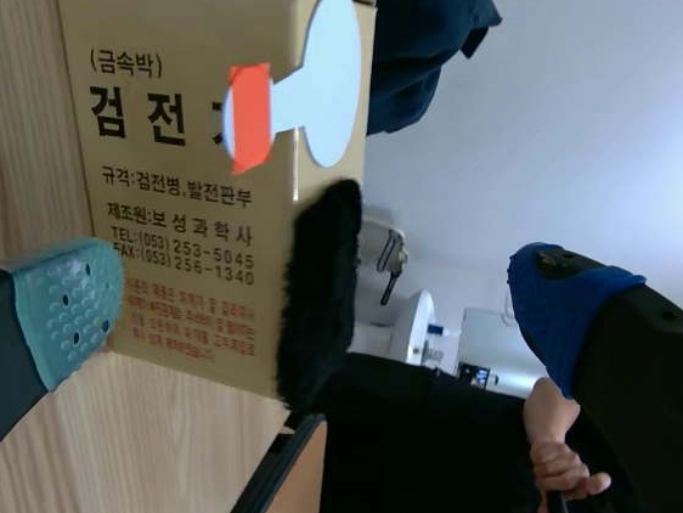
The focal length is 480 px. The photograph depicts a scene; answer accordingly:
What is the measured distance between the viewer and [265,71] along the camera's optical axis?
0.139m

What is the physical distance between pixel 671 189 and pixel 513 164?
500mm

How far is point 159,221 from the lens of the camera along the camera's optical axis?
20.4cm

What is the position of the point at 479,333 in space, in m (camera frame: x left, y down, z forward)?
(-0.769, 0.429, 2.632)

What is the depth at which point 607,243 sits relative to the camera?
1.899m

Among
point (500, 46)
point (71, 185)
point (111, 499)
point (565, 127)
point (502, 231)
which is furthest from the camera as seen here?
point (502, 231)

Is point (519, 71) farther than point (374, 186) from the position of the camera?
No

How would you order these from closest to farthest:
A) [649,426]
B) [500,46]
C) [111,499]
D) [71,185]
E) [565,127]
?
[649,426] → [71,185] → [111,499] → [500,46] → [565,127]

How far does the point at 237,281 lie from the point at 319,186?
0.052 meters

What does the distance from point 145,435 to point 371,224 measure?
1935 millimetres

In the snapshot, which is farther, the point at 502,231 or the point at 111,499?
the point at 502,231

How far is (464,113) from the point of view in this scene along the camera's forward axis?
144.3 cm

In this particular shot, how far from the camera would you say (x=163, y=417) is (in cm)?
31.9

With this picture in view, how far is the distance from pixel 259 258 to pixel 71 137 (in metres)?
0.102

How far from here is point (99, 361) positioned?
0.255 metres

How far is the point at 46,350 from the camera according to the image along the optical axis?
0.290ft

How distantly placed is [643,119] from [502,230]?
0.841m

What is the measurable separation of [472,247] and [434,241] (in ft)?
0.603

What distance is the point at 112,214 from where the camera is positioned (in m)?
0.211

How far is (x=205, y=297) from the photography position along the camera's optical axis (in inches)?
8.27

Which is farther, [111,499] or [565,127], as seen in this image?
[565,127]

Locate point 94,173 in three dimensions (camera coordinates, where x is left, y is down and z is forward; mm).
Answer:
(106, -36, 206)

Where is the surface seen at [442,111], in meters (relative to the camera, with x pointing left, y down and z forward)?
(-0.317, -0.453, 1.461)
